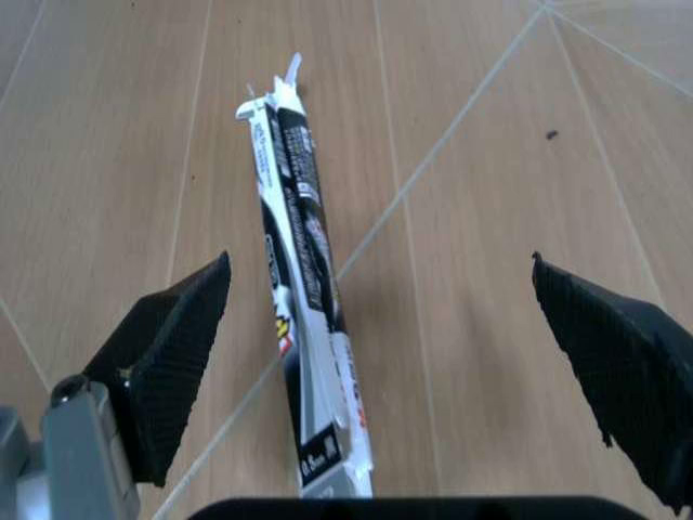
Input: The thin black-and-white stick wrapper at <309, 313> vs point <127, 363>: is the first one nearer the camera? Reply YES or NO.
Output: NO.
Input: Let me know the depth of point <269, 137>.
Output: 0.211 metres.
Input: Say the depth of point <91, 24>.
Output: 0.289 metres.
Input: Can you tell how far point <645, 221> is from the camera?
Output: 0.222 metres.
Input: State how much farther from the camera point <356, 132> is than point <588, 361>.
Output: 0.154 metres.
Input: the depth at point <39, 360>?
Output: 0.197 metres.
